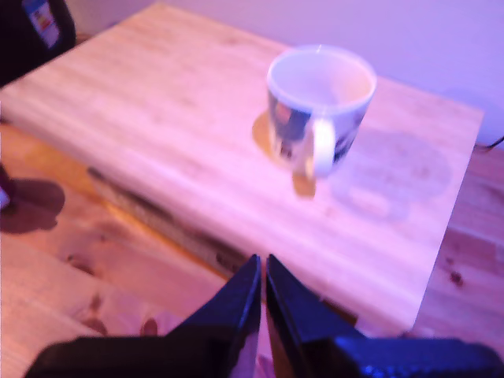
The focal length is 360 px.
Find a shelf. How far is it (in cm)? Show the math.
Pixel: (196, 150)
Endpoints: (17, 81), (446, 226)
Size in the image = √((446 − 17)² + (226 − 81)²) = 453 px
Actual size ≈ 47.6 cm
Distance from the camera = focal length × actual size ÷ size in the image = 360 × 47.6 ÷ 453 = 37.8 cm
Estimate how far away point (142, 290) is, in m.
0.402
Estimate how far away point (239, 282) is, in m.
0.106
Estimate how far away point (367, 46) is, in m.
0.529
